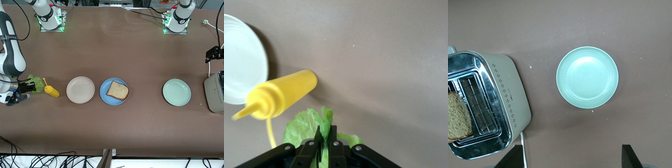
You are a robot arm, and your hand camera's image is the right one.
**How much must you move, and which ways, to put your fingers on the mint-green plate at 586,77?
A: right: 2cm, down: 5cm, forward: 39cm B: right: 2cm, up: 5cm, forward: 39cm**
B: right: 2cm, up: 5cm, forward: 39cm

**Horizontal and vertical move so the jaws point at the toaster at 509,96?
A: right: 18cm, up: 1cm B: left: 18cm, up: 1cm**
B: left: 18cm, up: 1cm

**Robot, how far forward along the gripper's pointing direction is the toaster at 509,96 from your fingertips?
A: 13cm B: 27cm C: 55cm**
B: 27cm

